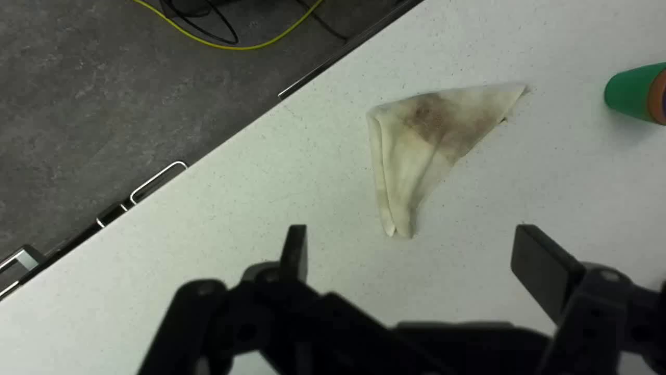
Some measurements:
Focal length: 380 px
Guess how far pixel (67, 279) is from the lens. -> 0.535 m or so.
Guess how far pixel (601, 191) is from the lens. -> 0.576 m or so.
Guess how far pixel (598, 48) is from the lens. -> 0.511 m or so.
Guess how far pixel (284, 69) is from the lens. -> 1.382 m or so.
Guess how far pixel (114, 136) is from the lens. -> 1.372 m or so.
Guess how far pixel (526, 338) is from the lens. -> 0.092 m or so.
